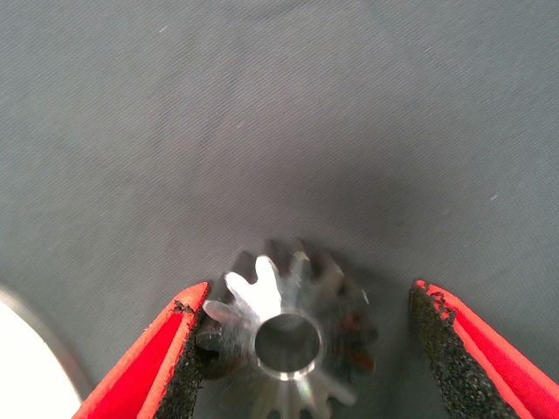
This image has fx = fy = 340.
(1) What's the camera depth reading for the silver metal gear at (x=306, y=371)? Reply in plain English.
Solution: It's roughly 78 mm from the lens.
